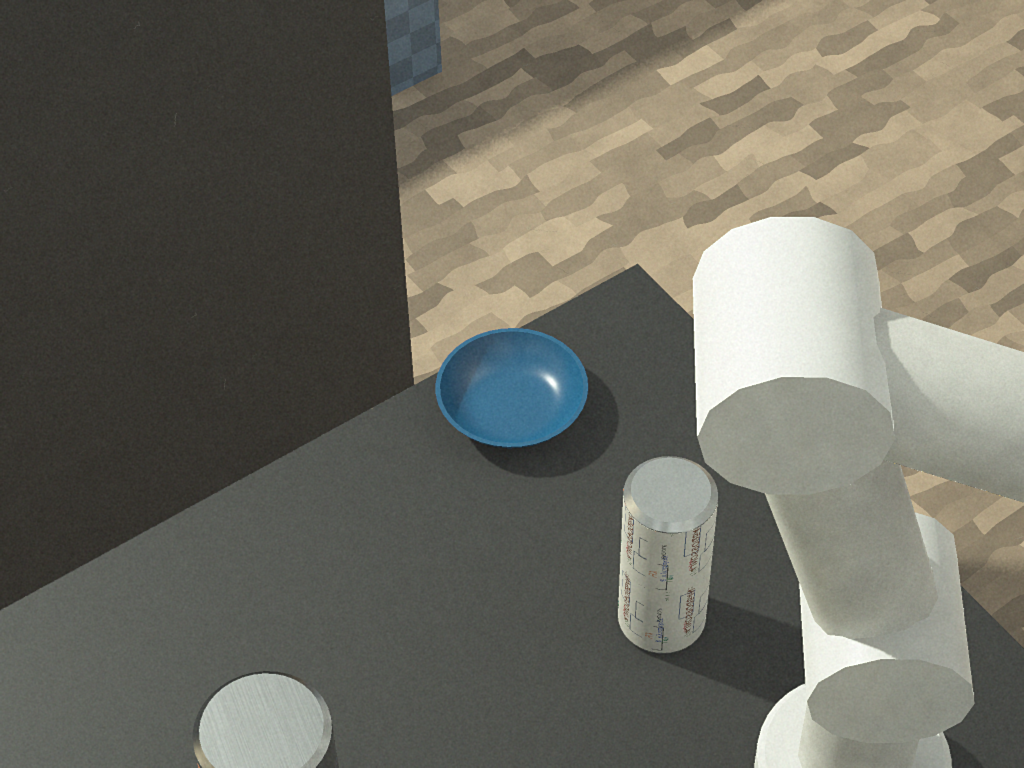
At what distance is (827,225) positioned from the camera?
3.075 feet

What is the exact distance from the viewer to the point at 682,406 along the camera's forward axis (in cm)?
141.3

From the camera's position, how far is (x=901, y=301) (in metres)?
2.481

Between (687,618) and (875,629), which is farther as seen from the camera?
(687,618)

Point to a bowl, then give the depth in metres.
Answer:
(511, 387), 1.420 metres

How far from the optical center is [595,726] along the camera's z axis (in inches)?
49.76

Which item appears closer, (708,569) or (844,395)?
(844,395)

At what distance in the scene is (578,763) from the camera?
124.9 cm

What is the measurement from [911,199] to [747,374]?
1.748 meters

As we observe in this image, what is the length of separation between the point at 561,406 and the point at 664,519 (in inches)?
8.97

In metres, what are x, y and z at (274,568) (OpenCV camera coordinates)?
(-0.147, 0.115, 1.337)

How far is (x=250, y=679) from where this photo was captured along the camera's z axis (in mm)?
1160

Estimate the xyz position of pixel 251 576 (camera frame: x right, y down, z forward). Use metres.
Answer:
(-0.161, 0.119, 1.334)

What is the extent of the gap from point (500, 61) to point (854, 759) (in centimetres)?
171.8

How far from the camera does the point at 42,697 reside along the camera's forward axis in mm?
1281

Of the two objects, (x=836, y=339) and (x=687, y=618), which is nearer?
(x=836, y=339)

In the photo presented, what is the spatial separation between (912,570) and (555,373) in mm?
432

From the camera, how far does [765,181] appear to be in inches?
102.55
